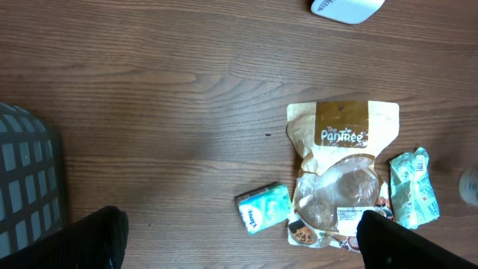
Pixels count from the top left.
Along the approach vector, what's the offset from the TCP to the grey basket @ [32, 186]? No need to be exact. around 0.12 metres
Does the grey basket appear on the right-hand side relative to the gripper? no
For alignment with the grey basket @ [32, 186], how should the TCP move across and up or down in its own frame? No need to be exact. left by 0.20 metres, down by 0.08 metres
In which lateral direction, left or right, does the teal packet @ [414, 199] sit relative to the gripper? right
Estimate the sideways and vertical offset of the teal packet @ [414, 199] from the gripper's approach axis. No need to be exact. right by 0.28 metres, down by 0.19 metres
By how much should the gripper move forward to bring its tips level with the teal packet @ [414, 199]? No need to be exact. around 0.24 metres
